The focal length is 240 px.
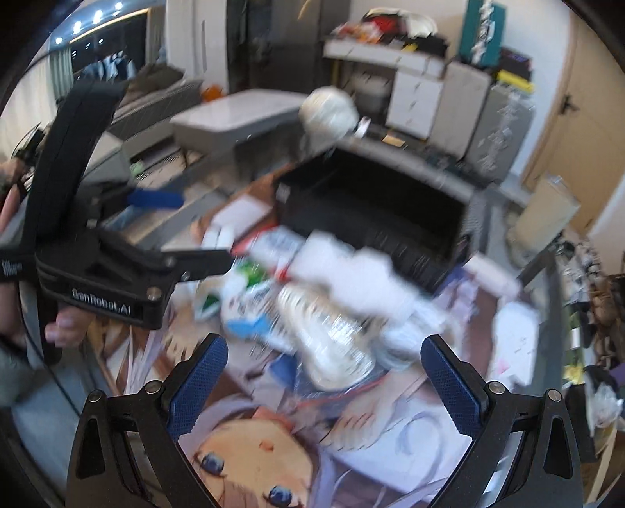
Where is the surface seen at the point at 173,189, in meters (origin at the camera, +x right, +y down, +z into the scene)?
(-0.269, -0.146, 0.350)

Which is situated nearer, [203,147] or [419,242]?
[419,242]

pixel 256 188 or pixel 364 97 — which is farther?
pixel 364 97

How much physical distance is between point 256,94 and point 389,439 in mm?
1516

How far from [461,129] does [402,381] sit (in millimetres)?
1715

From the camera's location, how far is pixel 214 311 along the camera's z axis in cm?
20.2

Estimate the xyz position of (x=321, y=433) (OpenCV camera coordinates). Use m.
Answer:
(-0.002, 0.128, 0.157)

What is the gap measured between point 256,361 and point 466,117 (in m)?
1.759

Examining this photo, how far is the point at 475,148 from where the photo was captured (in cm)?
123.8

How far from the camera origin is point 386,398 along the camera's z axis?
17.7 cm

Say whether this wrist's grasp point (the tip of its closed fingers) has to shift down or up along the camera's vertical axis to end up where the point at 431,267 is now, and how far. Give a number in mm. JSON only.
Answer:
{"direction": "up", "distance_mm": 39}

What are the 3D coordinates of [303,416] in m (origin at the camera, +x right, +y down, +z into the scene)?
(-0.016, 0.115, 0.165)

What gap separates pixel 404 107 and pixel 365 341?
5.917ft

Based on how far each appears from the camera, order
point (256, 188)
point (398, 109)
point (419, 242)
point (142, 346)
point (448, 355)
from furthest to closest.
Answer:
point (398, 109), point (256, 188), point (419, 242), point (142, 346), point (448, 355)

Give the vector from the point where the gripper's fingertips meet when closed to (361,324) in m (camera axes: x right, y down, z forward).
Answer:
(0.028, 0.006, 0.055)

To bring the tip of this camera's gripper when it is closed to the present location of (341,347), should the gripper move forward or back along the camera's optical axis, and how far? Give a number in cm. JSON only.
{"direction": "forward", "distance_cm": 5.4}

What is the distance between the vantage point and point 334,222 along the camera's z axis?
20.4cm

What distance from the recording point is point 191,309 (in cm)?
21.1

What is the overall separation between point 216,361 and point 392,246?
0.151 m

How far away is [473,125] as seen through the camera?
1.143 m

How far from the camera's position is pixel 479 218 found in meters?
0.346

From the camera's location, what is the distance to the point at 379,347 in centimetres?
18.7

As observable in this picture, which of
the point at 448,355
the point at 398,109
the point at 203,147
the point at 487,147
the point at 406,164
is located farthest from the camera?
the point at 398,109

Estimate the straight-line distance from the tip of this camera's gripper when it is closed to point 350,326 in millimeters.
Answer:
62

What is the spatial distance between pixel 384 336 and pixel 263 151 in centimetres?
45.7

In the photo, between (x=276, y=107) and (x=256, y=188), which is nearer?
(x=256, y=188)

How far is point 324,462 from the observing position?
0.467 feet
